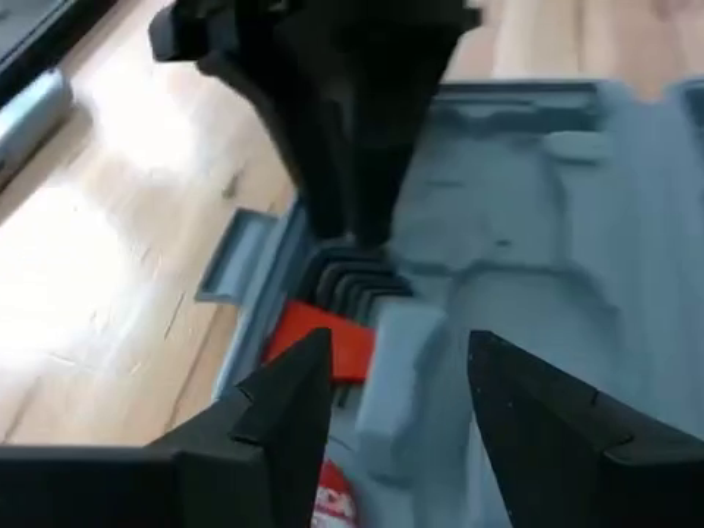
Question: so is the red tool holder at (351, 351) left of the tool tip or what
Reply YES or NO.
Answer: YES

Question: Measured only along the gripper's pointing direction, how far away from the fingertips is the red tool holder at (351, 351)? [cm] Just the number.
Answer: 4.0

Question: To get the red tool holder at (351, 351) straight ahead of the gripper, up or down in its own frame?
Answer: down

